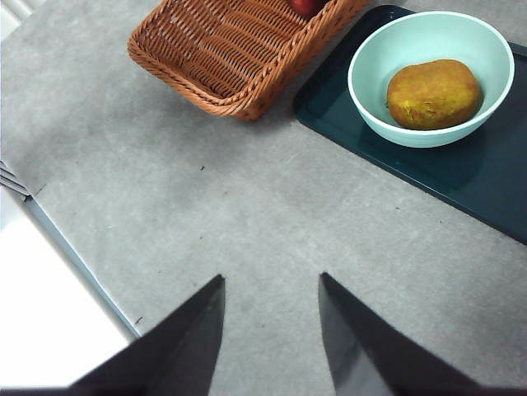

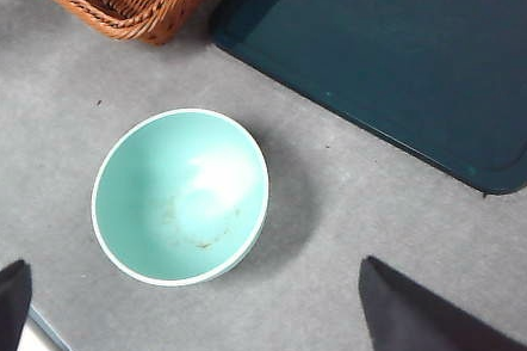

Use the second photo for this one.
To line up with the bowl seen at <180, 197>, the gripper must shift left.
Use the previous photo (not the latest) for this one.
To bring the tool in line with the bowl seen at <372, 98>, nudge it right.
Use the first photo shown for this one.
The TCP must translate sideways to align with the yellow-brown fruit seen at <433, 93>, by 0.13 m right.
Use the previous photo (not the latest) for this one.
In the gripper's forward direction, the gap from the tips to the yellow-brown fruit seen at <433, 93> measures 0.20 m.
